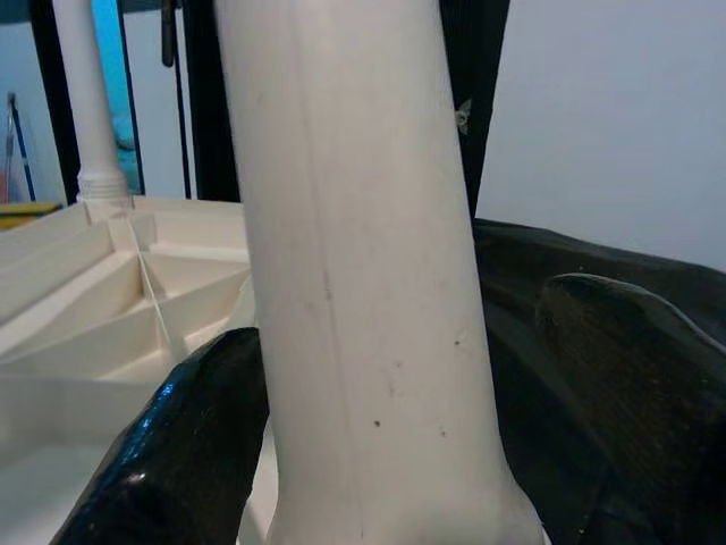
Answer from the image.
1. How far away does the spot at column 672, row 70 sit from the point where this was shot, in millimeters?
477
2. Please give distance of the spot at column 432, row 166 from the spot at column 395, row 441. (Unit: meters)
0.043
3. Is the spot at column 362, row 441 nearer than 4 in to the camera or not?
yes
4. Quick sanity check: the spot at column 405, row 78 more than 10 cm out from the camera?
no
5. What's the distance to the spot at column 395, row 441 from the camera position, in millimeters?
71
